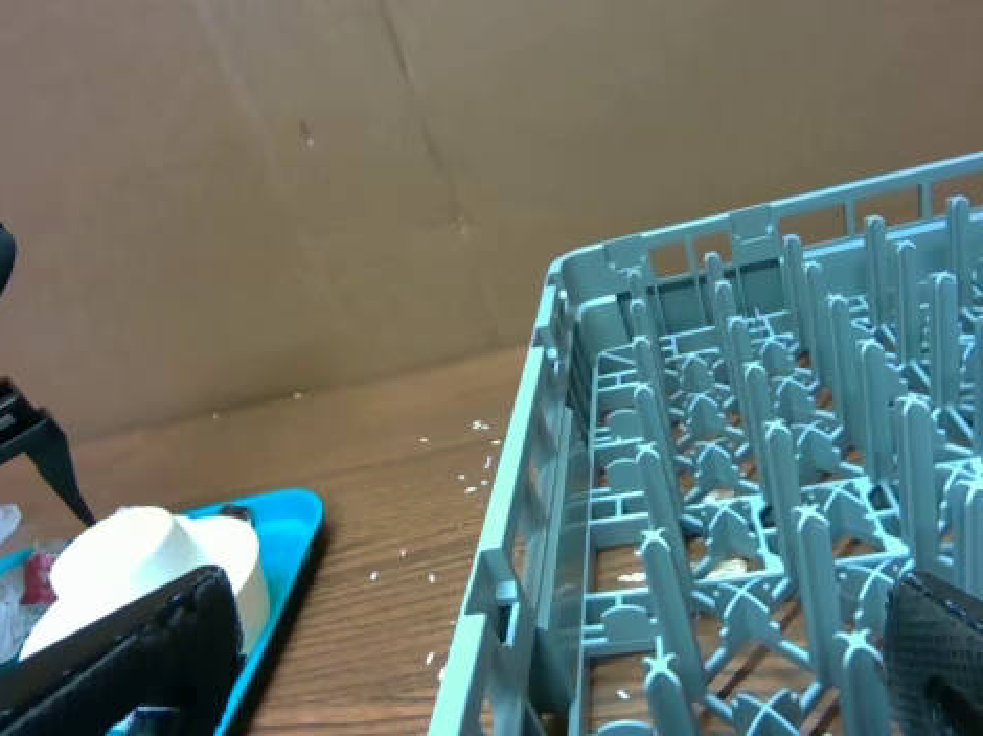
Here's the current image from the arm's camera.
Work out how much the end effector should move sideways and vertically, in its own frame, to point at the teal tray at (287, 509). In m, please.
Move 0.191 metres to the left and 0.222 metres down.

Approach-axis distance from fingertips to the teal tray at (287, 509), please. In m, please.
Approximately 0.312 metres.

